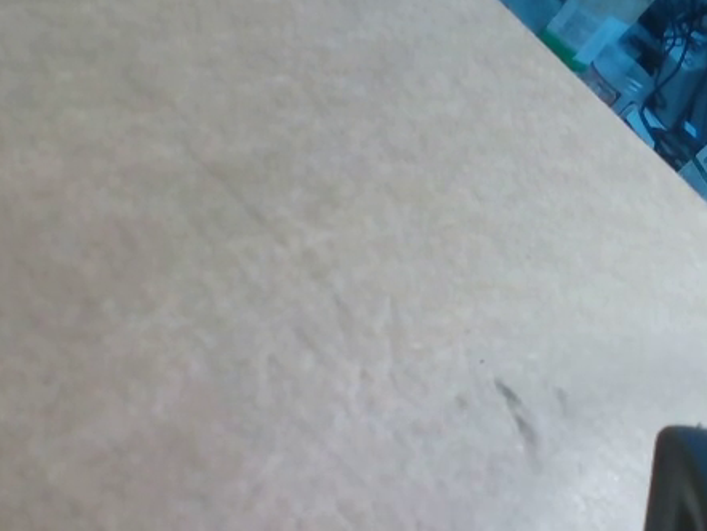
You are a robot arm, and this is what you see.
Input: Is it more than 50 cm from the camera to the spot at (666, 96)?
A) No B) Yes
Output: B) Yes
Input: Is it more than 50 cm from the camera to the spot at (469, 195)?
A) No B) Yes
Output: A) No
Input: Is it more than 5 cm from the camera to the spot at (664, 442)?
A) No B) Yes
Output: B) Yes
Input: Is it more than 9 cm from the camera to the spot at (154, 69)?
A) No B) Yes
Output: B) Yes
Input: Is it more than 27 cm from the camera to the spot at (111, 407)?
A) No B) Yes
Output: A) No
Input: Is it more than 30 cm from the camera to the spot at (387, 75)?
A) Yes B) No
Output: B) No
